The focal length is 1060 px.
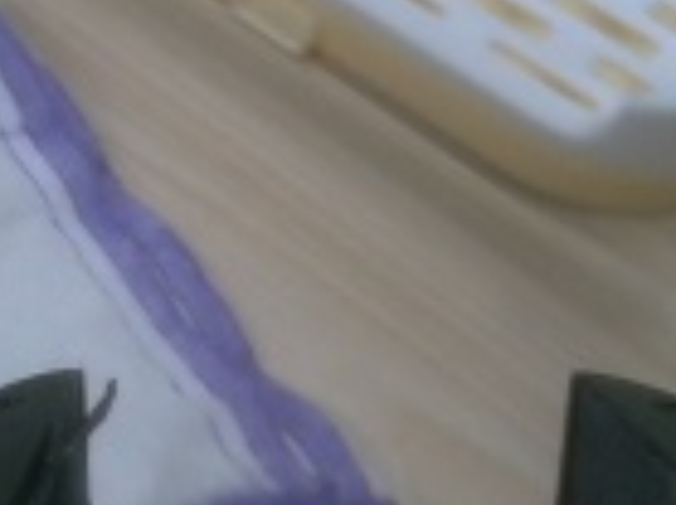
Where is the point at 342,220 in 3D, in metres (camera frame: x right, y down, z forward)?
(0.000, -0.005, 0.182)

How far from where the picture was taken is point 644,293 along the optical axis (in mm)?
179

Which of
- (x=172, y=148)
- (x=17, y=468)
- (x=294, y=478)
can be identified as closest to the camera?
(x=17, y=468)

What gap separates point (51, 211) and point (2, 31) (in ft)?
0.139

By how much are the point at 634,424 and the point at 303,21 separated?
0.125 metres

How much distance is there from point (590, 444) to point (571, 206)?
0.095 metres

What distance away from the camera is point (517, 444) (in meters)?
0.162

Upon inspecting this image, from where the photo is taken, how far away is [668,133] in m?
0.170

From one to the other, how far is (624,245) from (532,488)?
0.048 metres

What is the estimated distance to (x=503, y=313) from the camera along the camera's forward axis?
0.175m

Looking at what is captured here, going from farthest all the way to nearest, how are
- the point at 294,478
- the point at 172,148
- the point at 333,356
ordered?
the point at 172,148
the point at 333,356
the point at 294,478

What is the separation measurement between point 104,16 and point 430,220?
0.075 meters

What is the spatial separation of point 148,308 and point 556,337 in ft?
0.214

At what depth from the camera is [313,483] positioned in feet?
0.485

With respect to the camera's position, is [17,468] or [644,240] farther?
[644,240]

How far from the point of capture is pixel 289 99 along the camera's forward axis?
0.643 feet

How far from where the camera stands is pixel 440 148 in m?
0.192

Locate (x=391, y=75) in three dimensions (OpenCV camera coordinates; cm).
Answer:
(0.9, -3.1, 19.2)

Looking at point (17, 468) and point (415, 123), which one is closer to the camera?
point (17, 468)

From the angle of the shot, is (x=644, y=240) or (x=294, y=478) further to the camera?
(x=644, y=240)

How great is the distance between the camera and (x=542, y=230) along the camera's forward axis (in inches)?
7.26

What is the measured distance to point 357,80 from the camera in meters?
0.199

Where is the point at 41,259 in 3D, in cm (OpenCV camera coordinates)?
(-4.8, 0.1, 16.7)
